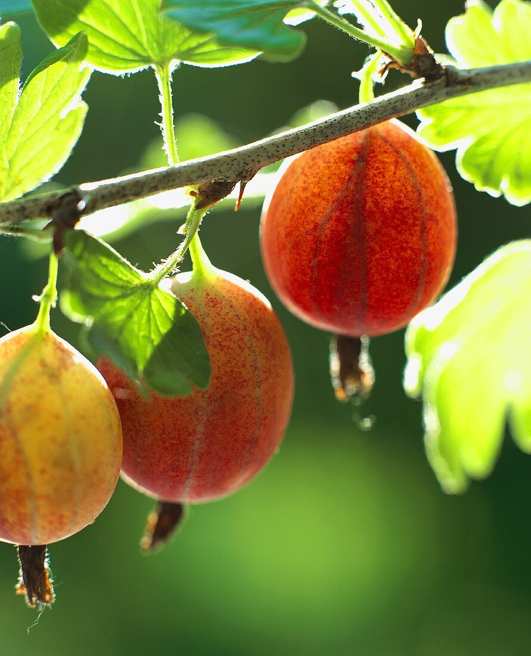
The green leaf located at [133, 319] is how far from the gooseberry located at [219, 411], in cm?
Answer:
Roughly 1.4 cm.
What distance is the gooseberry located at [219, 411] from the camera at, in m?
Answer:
0.104 m, roughly.
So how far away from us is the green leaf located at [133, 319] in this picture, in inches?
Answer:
3.7 in or so.
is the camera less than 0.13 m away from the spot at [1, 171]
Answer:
yes
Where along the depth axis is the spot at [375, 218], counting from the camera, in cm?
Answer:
Close to 10.6 cm.
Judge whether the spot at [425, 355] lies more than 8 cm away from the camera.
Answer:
yes
